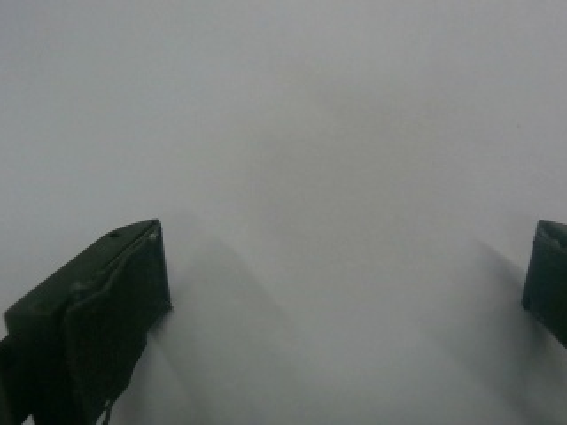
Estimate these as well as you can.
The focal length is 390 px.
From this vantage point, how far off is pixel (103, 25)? ~15.2 centimetres.
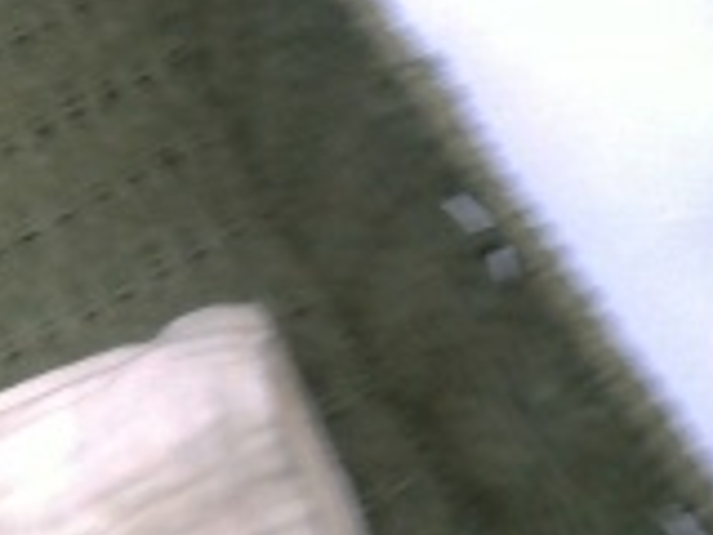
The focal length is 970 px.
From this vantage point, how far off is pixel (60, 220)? ~24.5 centimetres.
